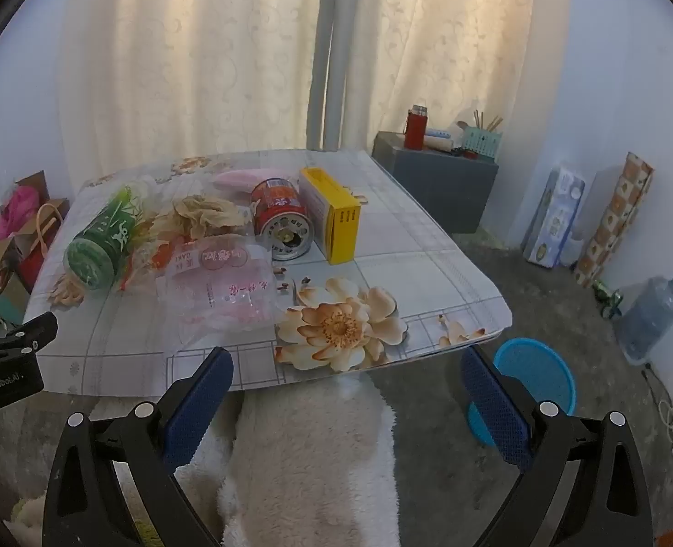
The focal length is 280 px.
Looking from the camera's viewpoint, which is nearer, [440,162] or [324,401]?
[324,401]

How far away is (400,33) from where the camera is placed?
33.45 inches

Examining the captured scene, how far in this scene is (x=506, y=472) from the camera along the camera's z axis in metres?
0.474

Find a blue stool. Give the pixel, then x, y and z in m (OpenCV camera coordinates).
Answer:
(535, 380), at (0.515, 0.281, 0.563)

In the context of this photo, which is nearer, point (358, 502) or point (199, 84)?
point (358, 502)

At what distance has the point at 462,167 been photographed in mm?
1062

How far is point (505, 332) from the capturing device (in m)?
0.823

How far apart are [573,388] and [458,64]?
1395 millimetres

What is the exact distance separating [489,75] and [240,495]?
169.6cm

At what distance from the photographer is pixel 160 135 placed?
92.1cm

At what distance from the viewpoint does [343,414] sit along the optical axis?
0.198 metres

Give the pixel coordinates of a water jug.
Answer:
(652,316)

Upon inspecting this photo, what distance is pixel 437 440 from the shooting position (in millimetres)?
562

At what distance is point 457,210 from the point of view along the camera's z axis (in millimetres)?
1200

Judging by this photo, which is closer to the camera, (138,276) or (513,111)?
(138,276)

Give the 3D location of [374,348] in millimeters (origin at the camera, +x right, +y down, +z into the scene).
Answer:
(31, 63, 230)

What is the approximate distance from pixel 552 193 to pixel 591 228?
37.0cm

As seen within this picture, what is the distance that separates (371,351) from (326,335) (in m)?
0.040

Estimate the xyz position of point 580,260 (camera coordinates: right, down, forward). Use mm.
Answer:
(1299, -69, 1089)
